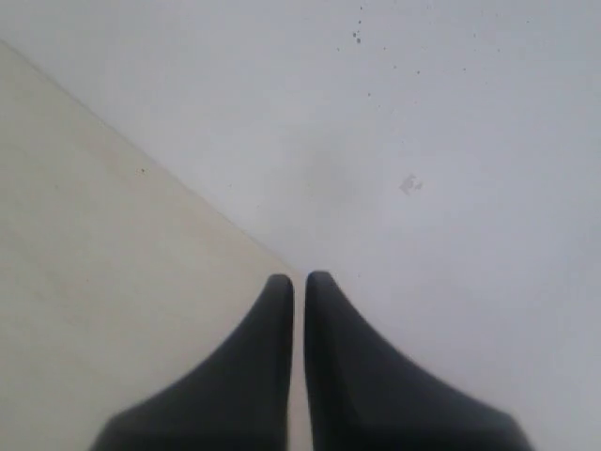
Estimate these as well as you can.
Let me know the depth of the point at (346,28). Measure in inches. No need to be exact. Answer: It's 24 inches away.
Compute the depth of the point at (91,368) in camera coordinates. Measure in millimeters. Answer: I'd say 342 millimeters.
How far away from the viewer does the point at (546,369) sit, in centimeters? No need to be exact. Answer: It's about 85 centimeters away.
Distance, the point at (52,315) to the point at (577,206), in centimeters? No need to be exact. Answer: Close to 72 centimeters.
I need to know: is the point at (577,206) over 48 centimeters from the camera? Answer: Yes
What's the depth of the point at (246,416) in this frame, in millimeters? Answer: 55 millimeters from the camera.
